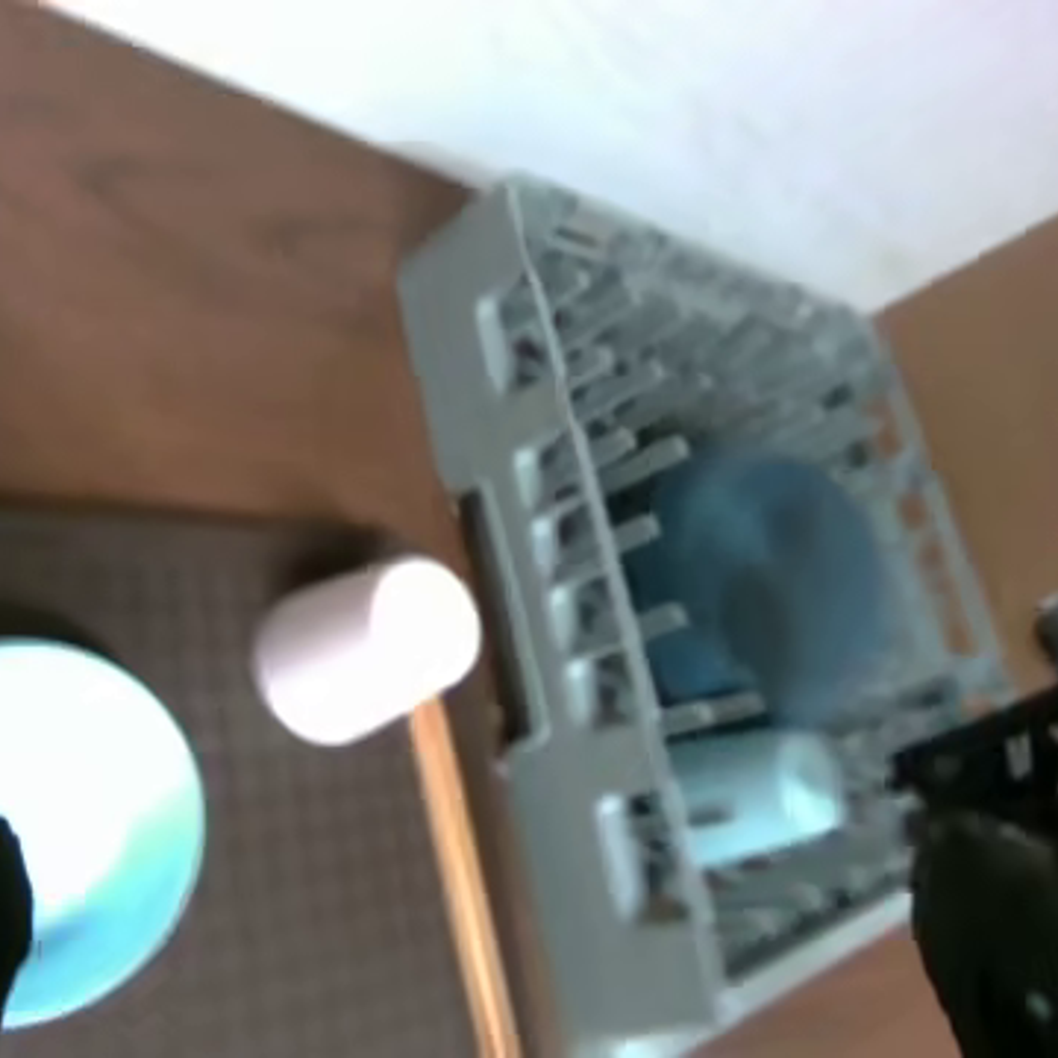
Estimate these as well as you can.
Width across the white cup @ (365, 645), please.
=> Around 6.6 cm across.
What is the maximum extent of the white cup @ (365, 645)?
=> I'd say 10.3 cm.
